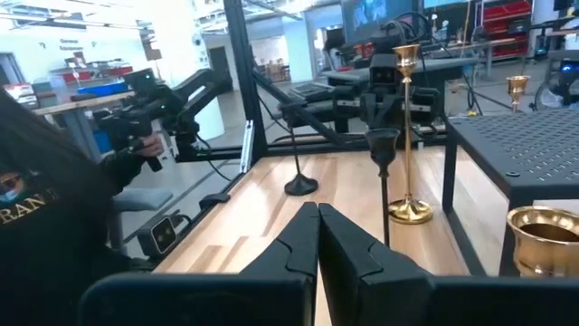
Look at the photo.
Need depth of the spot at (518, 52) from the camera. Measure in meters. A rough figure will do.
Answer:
3.68 meters
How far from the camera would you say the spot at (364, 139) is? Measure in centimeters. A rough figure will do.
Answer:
74 centimeters
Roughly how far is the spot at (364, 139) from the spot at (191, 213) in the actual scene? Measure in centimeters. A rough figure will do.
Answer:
45 centimeters
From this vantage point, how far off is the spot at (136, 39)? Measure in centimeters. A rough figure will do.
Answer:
375 centimeters
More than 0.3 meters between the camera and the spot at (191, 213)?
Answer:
yes
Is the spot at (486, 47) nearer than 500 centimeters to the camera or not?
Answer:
yes
